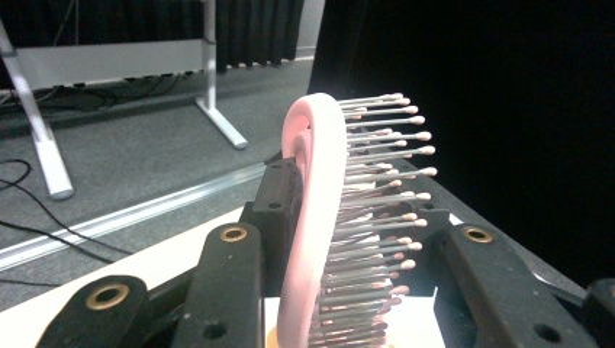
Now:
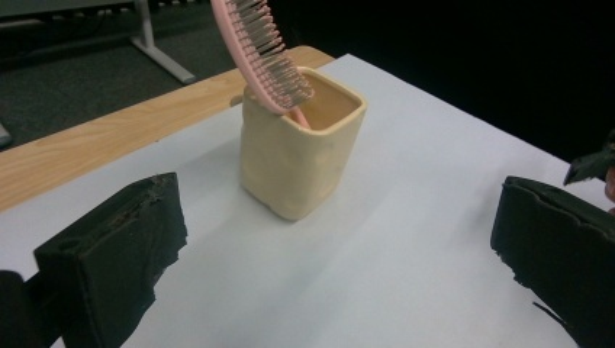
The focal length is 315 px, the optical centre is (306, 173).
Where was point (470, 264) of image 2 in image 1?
out of view
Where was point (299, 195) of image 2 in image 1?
out of view
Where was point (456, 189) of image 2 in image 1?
out of view
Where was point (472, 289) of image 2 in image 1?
out of view
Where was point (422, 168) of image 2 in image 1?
out of view
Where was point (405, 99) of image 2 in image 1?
hidden
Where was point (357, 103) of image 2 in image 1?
out of view
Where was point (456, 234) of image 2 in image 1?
out of view
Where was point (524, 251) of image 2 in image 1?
on the gripper
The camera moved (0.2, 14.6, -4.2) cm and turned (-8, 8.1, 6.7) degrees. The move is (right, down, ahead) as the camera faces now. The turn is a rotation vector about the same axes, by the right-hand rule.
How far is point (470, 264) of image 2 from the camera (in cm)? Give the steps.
In image 1: out of view, so can't triangulate
Depth by eye ≈ 30.3 cm
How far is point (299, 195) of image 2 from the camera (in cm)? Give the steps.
In image 1: out of view, so can't triangulate
Depth by eye ≈ 26.6 cm
